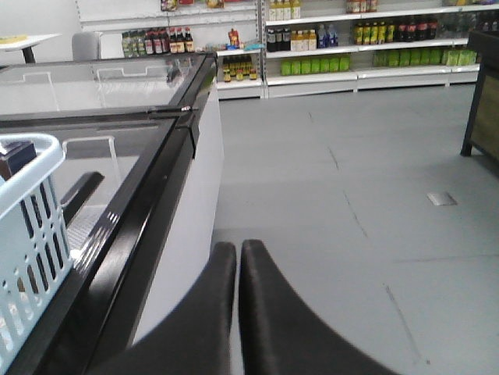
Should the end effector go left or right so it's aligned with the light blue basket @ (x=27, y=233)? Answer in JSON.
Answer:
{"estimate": "left"}
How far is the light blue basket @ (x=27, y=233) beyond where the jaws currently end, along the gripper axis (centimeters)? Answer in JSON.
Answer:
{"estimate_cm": 20.1}
